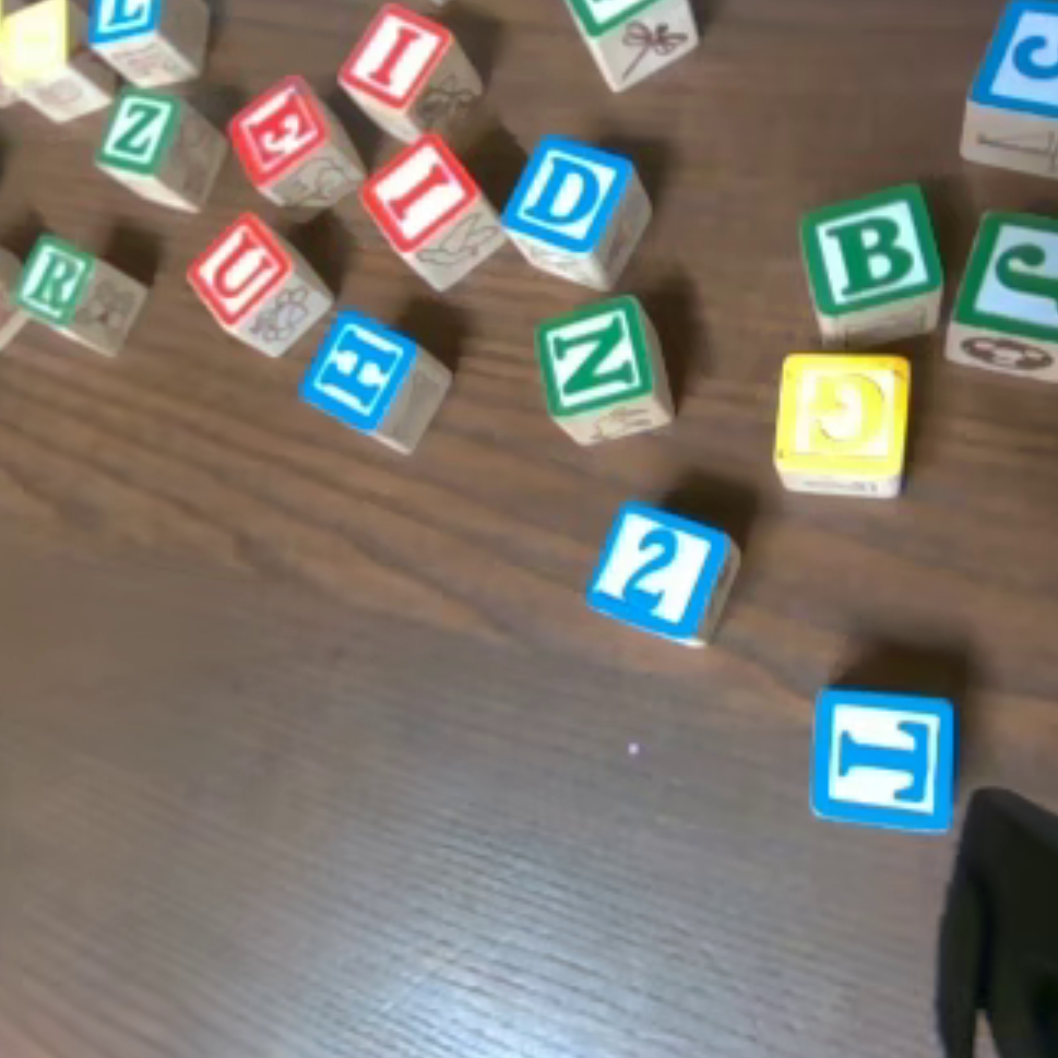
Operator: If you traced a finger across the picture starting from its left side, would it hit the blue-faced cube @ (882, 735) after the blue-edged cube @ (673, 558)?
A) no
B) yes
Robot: B) yes
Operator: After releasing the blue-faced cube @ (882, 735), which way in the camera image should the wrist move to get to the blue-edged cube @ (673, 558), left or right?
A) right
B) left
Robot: B) left
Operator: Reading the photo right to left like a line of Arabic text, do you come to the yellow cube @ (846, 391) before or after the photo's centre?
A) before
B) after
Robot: A) before
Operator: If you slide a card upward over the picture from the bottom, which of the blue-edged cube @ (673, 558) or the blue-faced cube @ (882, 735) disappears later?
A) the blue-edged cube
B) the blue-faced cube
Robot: A) the blue-edged cube
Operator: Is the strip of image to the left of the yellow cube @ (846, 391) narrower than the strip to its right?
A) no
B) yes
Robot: A) no
